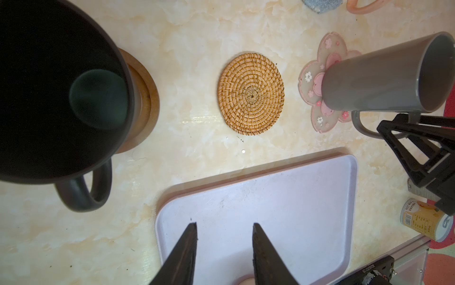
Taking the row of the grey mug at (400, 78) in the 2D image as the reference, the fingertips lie below it.
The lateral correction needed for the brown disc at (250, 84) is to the right.
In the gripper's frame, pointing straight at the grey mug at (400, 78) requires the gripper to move up.
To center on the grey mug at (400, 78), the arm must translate right.
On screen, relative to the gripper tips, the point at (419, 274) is lower.
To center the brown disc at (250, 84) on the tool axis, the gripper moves 4.0 centimetres right and 5.1 centimetres up.
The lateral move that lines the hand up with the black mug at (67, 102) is 15.2 centimetres left.
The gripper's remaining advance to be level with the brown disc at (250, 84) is 17.4 centimetres.
